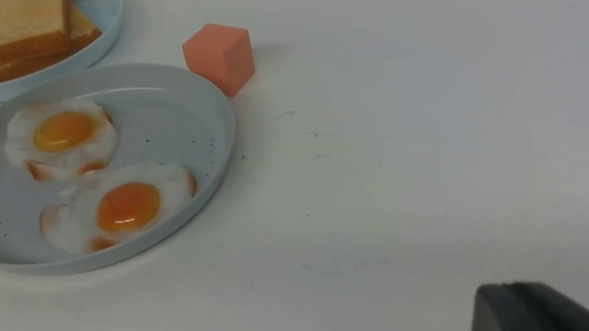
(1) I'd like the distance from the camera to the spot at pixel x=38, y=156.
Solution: Roughly 0.382 m
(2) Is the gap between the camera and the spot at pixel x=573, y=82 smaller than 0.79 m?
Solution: Yes
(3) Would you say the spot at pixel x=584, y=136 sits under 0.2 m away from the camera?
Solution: No
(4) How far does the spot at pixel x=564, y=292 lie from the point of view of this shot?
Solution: Roughly 0.275 m
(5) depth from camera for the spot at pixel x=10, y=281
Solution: Roughly 0.315 m
